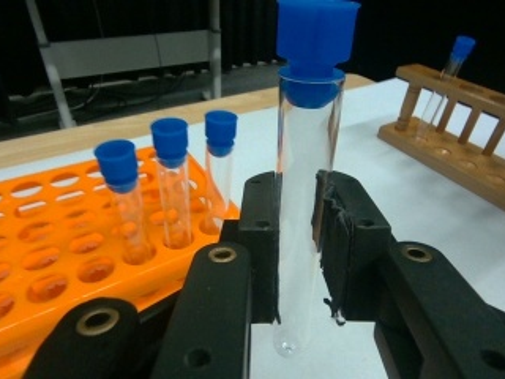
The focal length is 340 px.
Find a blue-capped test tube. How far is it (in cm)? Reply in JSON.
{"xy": [168, 130], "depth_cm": 14.9}
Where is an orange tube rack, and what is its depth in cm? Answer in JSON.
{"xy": [26, 232], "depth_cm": 19.4}
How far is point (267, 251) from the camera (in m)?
0.08
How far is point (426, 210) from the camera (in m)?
0.31
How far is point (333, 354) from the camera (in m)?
0.20
